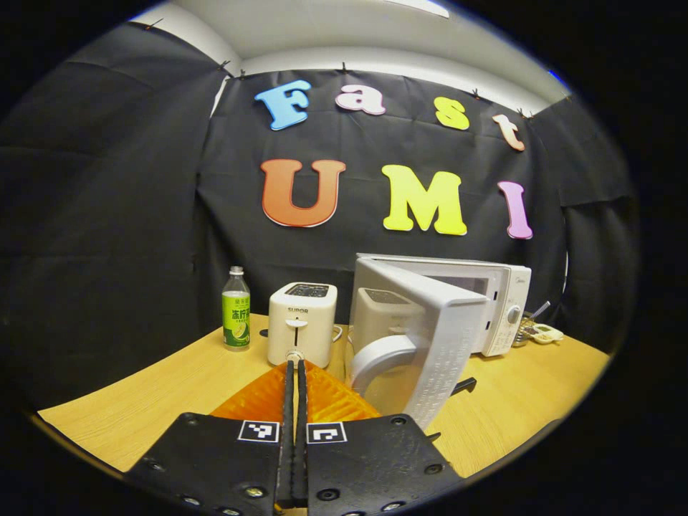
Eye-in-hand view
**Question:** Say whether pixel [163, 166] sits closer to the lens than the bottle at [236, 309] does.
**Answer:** no

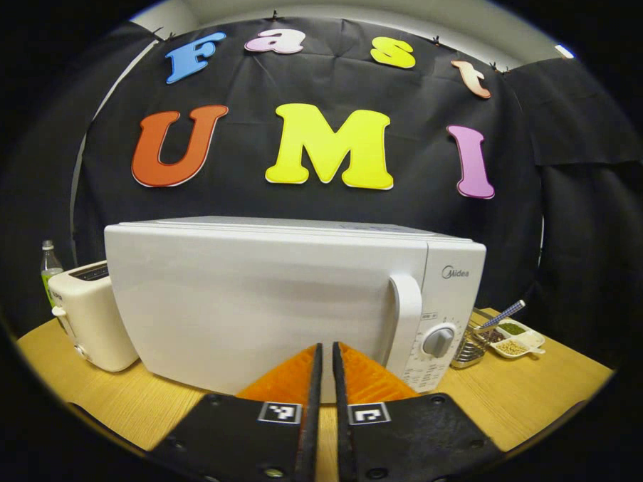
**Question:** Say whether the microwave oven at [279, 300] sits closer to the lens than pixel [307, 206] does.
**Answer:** yes

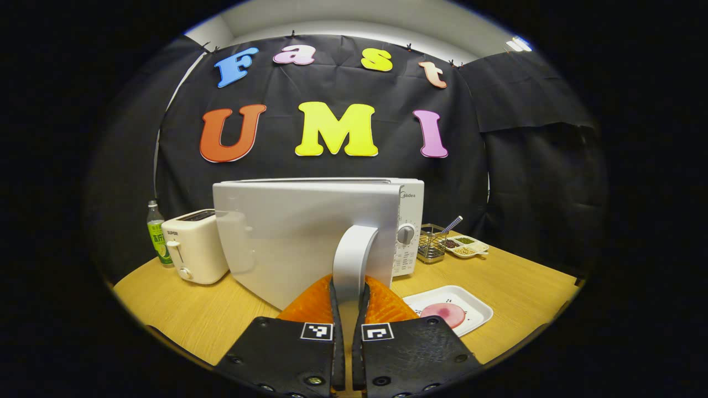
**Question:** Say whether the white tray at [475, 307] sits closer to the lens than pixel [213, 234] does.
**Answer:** yes

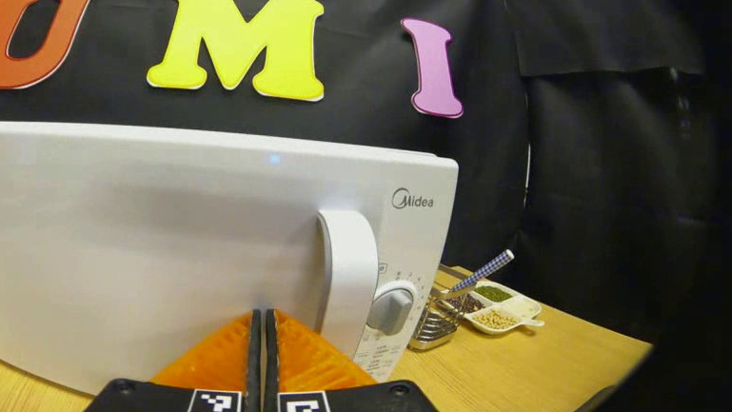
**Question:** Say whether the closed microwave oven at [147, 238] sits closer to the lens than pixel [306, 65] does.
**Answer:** yes

